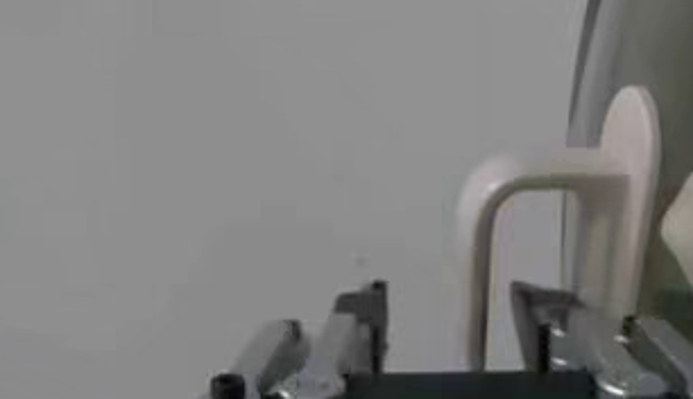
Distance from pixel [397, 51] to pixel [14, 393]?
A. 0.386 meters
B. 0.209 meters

A

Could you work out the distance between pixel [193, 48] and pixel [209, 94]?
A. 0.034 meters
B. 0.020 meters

A

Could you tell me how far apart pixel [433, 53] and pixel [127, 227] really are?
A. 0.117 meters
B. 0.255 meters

B

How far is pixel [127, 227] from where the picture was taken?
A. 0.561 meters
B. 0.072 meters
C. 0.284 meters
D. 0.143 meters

A

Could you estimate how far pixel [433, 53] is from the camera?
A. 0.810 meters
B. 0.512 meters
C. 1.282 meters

B

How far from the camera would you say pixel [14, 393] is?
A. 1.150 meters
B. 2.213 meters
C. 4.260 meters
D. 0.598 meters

D

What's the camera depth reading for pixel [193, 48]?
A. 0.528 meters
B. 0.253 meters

A

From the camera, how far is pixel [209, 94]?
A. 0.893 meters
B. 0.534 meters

B

